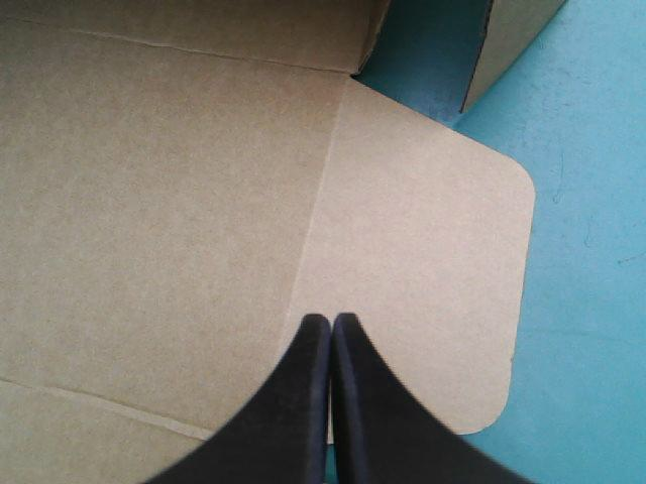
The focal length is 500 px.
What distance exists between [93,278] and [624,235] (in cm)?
24.4

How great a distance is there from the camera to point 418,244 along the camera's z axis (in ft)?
0.756

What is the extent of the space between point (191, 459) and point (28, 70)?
27.7 cm

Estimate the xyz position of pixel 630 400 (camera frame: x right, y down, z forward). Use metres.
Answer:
(0.126, 0.075, 0.205)

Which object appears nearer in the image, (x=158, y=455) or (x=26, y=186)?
(x=158, y=455)

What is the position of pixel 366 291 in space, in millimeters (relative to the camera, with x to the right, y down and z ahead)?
(20, 33, 226)

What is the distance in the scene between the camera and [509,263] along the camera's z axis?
22.5cm

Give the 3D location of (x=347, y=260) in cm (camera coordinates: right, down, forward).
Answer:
(1.2, 2.0, 23.1)

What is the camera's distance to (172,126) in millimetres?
257

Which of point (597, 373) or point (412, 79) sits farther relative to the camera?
point (412, 79)

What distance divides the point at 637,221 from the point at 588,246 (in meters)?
0.025

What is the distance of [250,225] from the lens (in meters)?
0.239

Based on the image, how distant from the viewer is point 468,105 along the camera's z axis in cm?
23.6

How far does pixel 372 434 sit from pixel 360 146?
0.616 ft

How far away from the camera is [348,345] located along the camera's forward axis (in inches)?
3.94

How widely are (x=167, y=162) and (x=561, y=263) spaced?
193mm

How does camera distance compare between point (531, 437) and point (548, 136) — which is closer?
point (531, 437)

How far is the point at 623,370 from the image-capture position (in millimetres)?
209

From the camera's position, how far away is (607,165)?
234 millimetres

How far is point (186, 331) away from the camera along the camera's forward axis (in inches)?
8.94

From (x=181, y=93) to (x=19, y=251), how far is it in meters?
0.111
